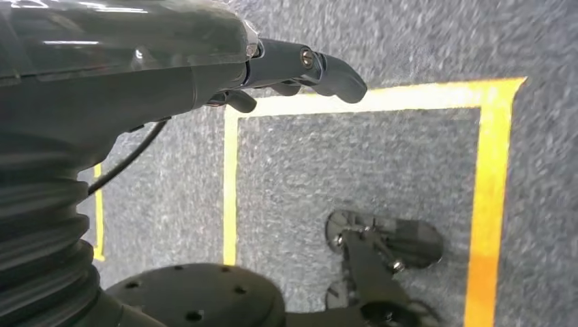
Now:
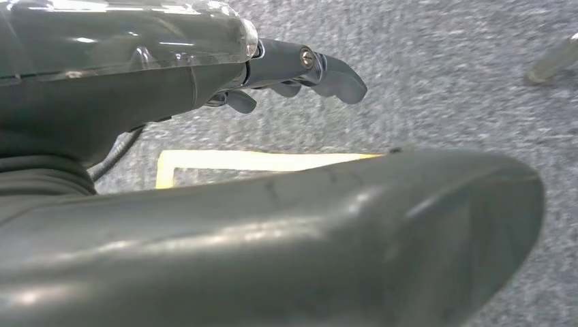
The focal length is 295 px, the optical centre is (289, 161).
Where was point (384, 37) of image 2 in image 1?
out of view
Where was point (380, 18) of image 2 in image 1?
out of view
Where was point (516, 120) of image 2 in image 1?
out of view
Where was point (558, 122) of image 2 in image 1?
out of view
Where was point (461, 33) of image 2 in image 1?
out of view
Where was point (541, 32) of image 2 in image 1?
out of view
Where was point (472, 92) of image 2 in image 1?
out of view
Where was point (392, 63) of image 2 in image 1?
out of view
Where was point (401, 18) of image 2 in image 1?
out of view
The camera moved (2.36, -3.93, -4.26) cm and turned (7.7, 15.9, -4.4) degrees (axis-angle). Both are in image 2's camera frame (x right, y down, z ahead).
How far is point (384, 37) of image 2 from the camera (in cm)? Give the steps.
Match in image 1: out of view, so can't triangulate
Depth by eye ≈ 44.2 cm
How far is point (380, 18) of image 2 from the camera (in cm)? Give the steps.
Match in image 1: out of view, so can't triangulate
Depth by eye ≈ 45.3 cm
